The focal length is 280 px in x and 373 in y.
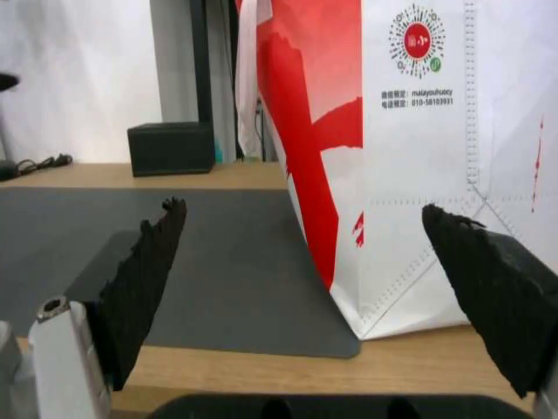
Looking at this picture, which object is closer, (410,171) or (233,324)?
(410,171)

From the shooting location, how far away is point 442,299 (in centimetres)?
26.5

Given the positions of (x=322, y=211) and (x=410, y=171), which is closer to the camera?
(x=410, y=171)

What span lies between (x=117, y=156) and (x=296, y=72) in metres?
0.845

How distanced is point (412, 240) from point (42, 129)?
1.130 metres

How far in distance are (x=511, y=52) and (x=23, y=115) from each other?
4.036 feet

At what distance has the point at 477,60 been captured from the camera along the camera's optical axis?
9.05 inches

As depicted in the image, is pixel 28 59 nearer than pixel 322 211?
No

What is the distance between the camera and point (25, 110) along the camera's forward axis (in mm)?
905

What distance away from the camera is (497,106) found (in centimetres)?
23.4

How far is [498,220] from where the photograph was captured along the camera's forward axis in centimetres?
24.8

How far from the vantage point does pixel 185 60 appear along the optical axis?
102.1 centimetres

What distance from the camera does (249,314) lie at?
307mm

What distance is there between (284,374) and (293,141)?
0.537ft

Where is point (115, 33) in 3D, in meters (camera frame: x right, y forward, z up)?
(-0.484, 0.833, 0.389)

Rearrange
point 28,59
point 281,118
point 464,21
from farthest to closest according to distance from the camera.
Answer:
point 28,59, point 281,118, point 464,21

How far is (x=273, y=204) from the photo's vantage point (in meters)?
0.571

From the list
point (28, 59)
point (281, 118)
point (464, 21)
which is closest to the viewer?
point (464, 21)

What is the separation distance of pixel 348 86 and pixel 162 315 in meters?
0.261

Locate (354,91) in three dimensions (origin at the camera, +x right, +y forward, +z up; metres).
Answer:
(0.064, 0.236, 0.073)

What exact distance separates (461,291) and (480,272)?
0.040 feet

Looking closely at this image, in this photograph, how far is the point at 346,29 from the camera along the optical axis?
0.234 metres

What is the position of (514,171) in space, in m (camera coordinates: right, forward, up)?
(0.204, 0.242, 0.023)
